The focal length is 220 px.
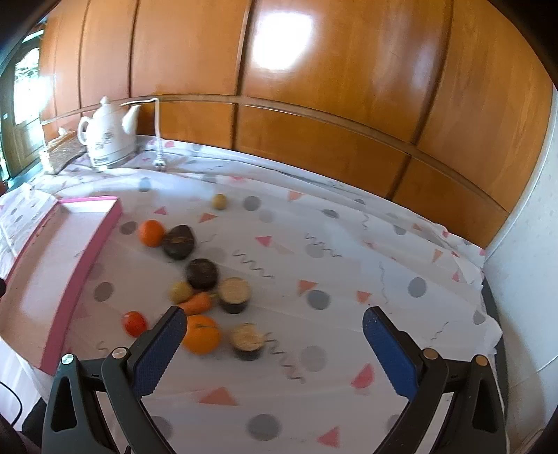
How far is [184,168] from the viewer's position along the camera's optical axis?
438mm

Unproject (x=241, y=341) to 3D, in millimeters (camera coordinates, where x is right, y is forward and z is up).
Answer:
(-32, 192, -95)

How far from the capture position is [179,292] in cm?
22.0

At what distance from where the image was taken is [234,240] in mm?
317

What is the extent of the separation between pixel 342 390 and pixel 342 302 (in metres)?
0.117

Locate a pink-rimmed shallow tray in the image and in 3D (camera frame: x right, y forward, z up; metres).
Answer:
(104, 227), at (-0.264, 0.256, 0.025)

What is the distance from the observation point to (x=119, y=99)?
43.2 cm

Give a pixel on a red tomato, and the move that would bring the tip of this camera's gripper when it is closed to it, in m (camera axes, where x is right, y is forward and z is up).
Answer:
(134, 322), offset (-0.144, 0.046, -0.045)

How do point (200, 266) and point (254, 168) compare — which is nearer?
point (200, 266)

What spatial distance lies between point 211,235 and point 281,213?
127 millimetres

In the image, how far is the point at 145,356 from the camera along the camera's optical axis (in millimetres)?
63

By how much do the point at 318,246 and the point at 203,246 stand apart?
0.176m

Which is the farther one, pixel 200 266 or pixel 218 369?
pixel 200 266

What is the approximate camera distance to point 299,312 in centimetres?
25.1

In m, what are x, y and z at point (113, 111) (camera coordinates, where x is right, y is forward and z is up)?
(-0.409, 0.352, 0.335)

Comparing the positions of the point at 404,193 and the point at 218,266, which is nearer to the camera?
the point at 218,266

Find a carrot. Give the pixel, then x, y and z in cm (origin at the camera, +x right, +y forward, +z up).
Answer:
(196, 302), at (-8.5, 21.9, -6.4)

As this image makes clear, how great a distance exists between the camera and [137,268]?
245mm

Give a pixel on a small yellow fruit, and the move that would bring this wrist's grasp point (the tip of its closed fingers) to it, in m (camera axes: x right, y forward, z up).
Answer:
(219, 202), offset (-0.094, 0.222, 0.107)

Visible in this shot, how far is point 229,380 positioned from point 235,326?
0.207ft

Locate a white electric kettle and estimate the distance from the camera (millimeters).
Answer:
(107, 139), 367 millimeters

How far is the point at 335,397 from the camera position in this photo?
0.582 ft
